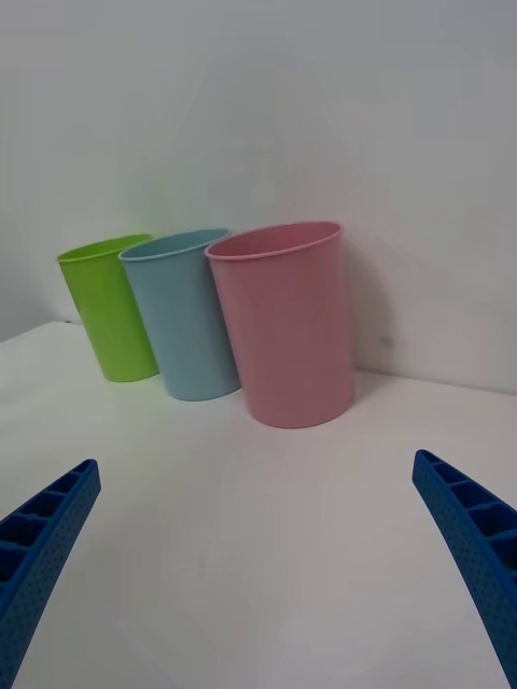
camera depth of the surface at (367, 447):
472mm
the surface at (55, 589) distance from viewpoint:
375mm
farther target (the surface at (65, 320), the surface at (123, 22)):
the surface at (65, 320)
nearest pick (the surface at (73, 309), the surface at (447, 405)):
the surface at (447, 405)
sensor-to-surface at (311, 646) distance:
295mm
